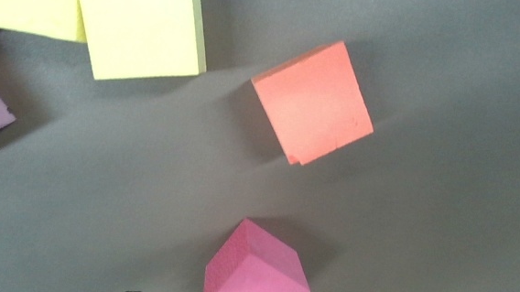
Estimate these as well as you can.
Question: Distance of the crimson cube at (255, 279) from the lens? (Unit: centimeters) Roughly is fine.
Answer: Roughly 26 centimeters.

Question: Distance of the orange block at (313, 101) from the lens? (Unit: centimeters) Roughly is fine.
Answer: Roughly 22 centimeters.

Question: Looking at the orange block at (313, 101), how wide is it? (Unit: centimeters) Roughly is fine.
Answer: Roughly 6 centimeters.

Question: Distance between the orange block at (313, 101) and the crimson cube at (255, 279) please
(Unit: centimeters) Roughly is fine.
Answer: Roughly 13 centimeters.

